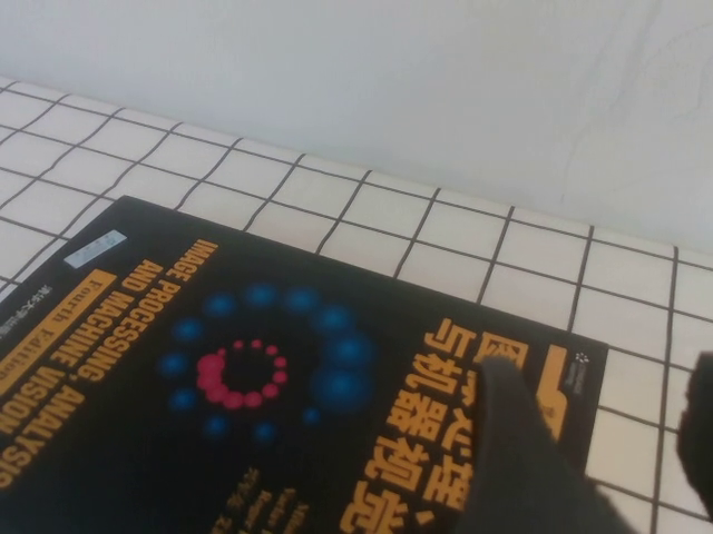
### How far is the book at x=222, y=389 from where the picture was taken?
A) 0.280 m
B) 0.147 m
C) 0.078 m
A

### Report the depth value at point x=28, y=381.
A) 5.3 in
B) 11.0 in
B

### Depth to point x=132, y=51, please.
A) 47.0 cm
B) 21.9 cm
A

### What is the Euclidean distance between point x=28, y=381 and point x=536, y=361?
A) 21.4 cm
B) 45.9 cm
A

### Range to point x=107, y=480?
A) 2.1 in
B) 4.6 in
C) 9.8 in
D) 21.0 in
C

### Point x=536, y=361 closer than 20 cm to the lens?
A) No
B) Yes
A

